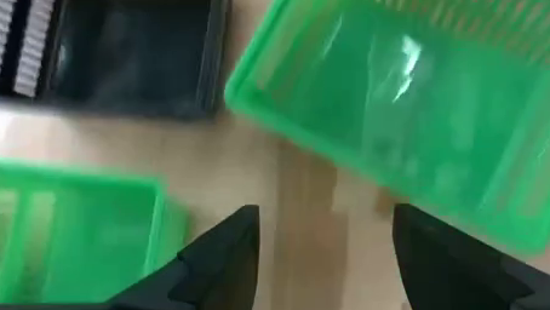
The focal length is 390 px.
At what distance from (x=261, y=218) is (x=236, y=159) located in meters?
0.04

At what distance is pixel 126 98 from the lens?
26.5cm

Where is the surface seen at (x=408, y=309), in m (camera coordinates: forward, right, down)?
(0.211, 0.074, 0.085)

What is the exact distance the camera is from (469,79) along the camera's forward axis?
0.22 m

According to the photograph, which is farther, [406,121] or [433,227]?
[406,121]

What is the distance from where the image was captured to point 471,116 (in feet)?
0.71

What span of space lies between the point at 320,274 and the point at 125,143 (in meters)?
0.15

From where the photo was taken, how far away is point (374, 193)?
0.22 m

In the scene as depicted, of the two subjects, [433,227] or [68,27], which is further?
[68,27]

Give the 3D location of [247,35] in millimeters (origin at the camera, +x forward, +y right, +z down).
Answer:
(254, -17, -77)

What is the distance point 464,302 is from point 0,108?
263mm

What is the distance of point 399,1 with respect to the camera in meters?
0.23

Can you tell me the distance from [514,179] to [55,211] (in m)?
0.28

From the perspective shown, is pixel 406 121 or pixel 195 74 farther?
pixel 195 74

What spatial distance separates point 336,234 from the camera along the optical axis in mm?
225

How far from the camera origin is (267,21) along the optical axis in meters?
0.19

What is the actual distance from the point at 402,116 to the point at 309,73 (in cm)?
6.2

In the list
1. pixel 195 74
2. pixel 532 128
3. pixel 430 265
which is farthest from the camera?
pixel 195 74

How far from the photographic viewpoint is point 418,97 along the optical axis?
0.23 meters

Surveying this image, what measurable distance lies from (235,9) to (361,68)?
0.302 ft

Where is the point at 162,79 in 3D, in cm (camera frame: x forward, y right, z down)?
(26.2, -7.3, -5.0)

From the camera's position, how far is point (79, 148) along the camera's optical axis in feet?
0.88

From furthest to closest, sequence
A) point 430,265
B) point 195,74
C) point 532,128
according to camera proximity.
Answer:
1. point 195,74
2. point 532,128
3. point 430,265
